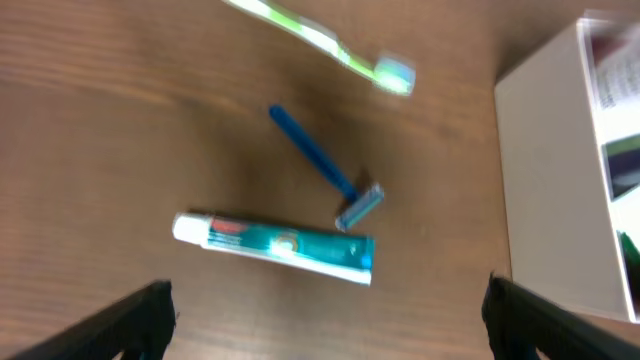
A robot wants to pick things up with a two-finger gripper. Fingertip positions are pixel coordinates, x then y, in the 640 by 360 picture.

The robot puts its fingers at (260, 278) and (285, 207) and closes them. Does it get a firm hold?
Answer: Yes

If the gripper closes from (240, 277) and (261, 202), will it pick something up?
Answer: Yes

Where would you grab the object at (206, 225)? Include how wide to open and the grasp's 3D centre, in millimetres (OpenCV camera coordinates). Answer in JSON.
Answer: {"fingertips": [[269, 275], [281, 212]], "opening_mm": 48, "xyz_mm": [-36, 47, 245]}

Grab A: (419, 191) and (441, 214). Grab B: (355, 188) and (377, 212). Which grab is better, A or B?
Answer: B

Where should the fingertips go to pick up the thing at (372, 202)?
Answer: [[336, 181], [390, 225]]

